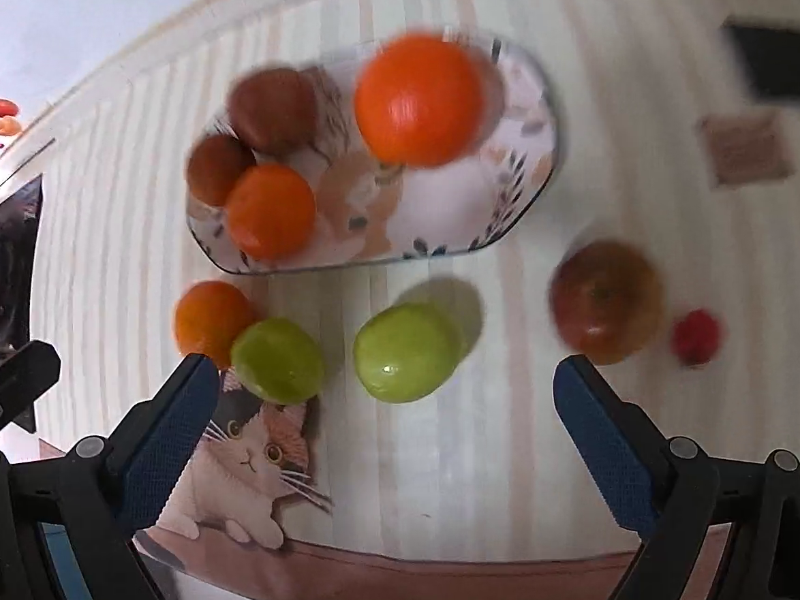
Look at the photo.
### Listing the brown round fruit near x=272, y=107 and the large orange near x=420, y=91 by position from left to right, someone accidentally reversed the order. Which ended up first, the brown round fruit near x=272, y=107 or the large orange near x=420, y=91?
The large orange

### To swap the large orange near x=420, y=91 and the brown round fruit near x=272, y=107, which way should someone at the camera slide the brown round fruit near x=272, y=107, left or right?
Right

